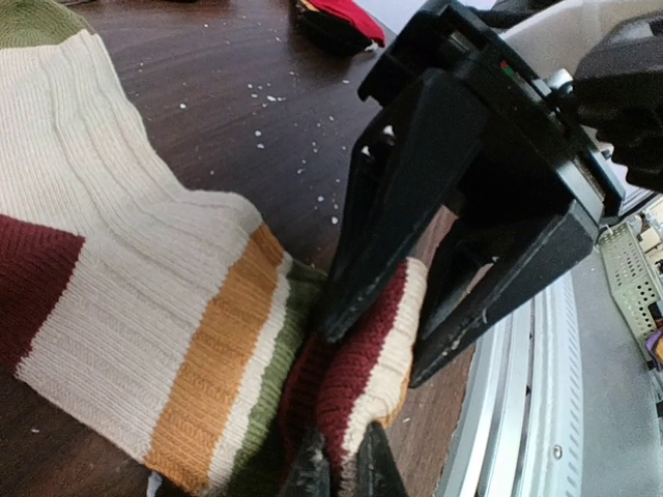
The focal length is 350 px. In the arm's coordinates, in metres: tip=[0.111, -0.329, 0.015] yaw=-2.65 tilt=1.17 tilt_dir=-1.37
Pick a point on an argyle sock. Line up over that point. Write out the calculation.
Argyle sock: pixel (346, 385)
Spot straight below the gripper: (344, 436)
Error right in the picture ≈ -0.009 m
Error up in the picture ≈ 0.011 m
Picture right, in the arm's axes = (cos(yaw), sin(yaw)) = (cos(-2.65), sin(-2.65)) = (-0.882, -0.472)
Picture up, in the arm's axes = (-sin(yaw), cos(yaw)) = (0.472, -0.882)
Move = error right × picture right + error up × picture up = -0.009 × (-0.882, -0.472) + 0.011 × (0.472, -0.882) = (0.013, -0.005) m
Target = tip + move = (0.111, -0.329) + (0.013, -0.005) = (0.124, -0.334) m
Length of the move = √(0.013² + (-0.005)²) = 0.014 m
Already lined up (within 0.02 m)? 0.014 < 0.02, so yes
